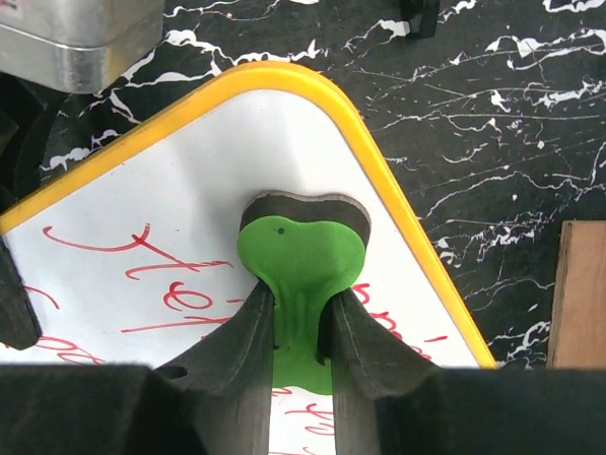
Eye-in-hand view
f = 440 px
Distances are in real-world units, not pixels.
1. Next, the distance between the point at [404, 210] and the point at [568, 43]. Answer in a sentence.
A string stretched from the point at [404, 210] to the point at [568, 43] would measure 329 mm.
2. Next, the distance between the point at [232, 420] and the point at [196, 154]. Answer in a sentence.
A string stretched from the point at [232, 420] to the point at [196, 154] would measure 84 mm.
3. Next, the distance between the point at [207, 252] and the point at [22, 26]. Answer in a sentence.
A string stretched from the point at [207, 252] to the point at [22, 26] would measure 86 mm.
4. Give me the range from the camera to the point at [568, 43]. Answer in a sentence.
Along the camera's viewing axis, the point at [568, 43] is 357 mm out.
